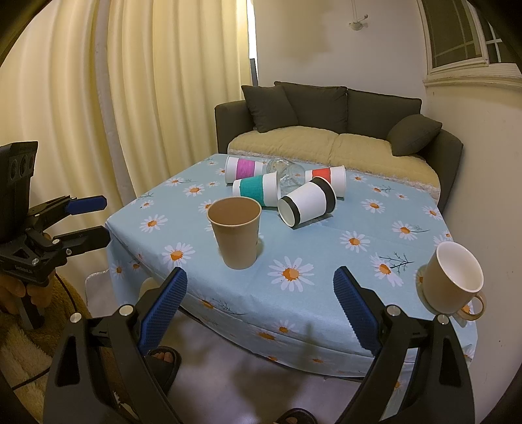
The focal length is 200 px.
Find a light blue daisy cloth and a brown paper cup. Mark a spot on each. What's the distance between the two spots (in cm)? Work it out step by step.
Light blue daisy cloth: at (278, 308), depth: about 22.9 cm
Brown paper cup: at (232, 217), depth: about 28.6 cm
Offset in the image plane: about 12.8 cm
Depth offset = 28.6 - 22.9 = 5.7 cm
Distance = sqrt(offset in the image plane^2 + depth offset^2) = sqrt(12.8^2 + 5.7^2) = 14.0 cm
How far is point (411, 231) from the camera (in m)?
0.322
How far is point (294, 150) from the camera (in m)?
0.938
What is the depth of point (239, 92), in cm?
145.3
